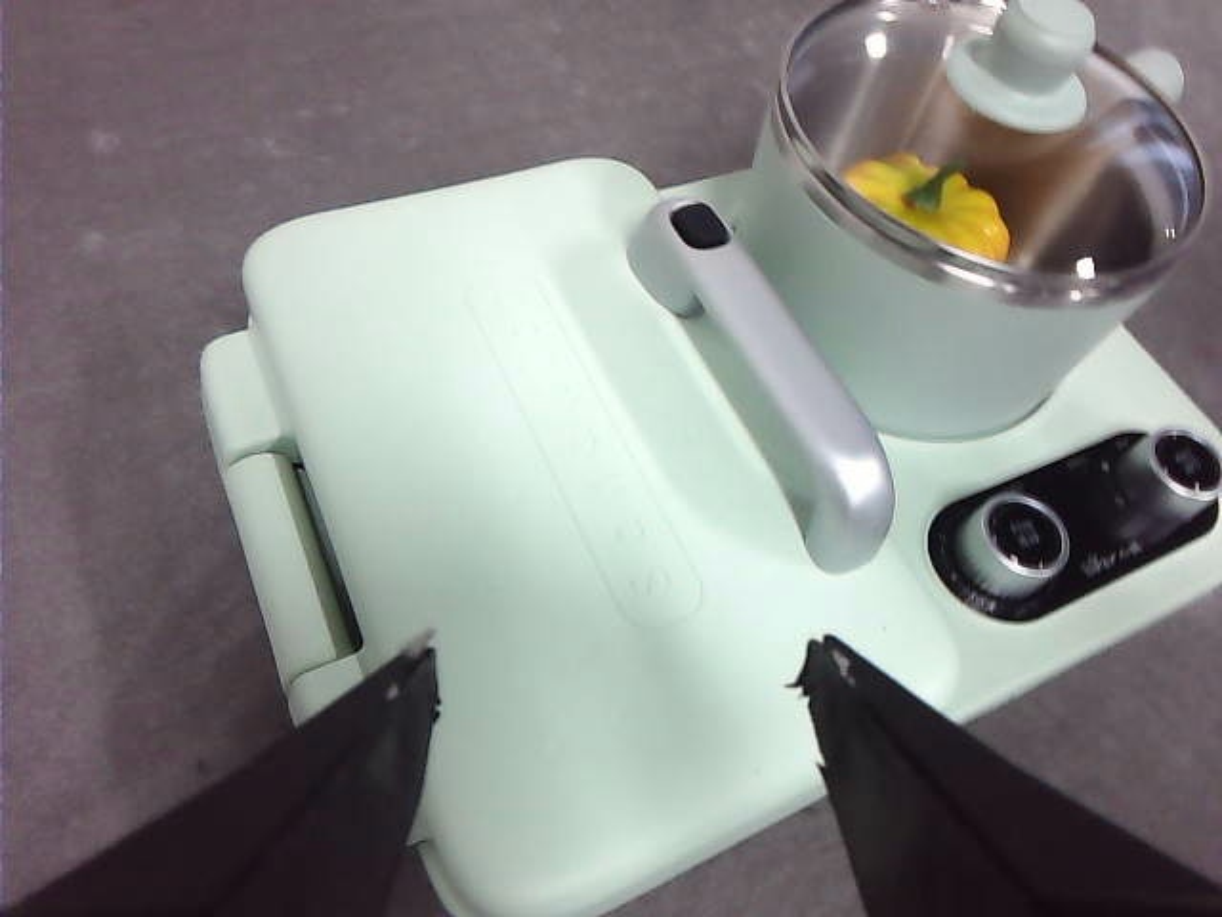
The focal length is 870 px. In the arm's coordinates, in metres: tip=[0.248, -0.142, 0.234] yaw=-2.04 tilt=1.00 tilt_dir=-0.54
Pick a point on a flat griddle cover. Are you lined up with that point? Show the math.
Flat griddle cover: at (518, 480)
Where the gripper would land if lowered vertically: (582, 863)
Offset right in the image ≈ -0.024 m
Offset up in the image ≈ 0.109 m
Image right, in the arm's axes = (cos(yaw), sin(yaw)) = (cos(-2.04), sin(-2.04)) = (-0.452, -0.892)
Image up, in the arm's axes = (-sin(yaw), cos(yaw)) = (0.892, -0.452)
Move = offset right × image right + offset up × image up = -0.024 × (-0.452, -0.892) + 0.109 × (0.892, -0.452) = (0.108, -0.028) m
New position = tip + move = (0.248, -0.142) + (0.108, -0.028) = (0.356, -0.170) m
Length of the move = √(0.108² + (-0.028)²) = 0.112 m
Lined up (within 0.02 m)? 0.112 ≥ 0.02, so no
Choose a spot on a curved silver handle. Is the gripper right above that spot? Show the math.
Curved silver handle: at (781, 402)
Where the gripper would land if lowered vertically: (582, 863)
Offset right in the image ≈ 0.055 m
Offset up in the image ≈ 0.120 m
Image right, in the arm's axes = (cos(yaw), sin(yaw)) = (cos(-2.04), sin(-2.04)) = (-0.452, -0.892)
Image up, in the arm's axes = (-sin(yaw), cos(yaw)) = (0.892, -0.452)
Move = offset right × image right + offset up × image up = 0.055 × (-0.452, -0.892) + 0.120 × (0.892, -0.452) = (0.082, -0.103) m
New position = tip + move = (0.248, -0.142) + (0.082, -0.103) = (0.330, -0.245) m
Length of the move = √(0.082² + (-0.103)²) = 0.132 m
Lined up (within 0.02 m)? 0.132 ≥ 0.02, so no
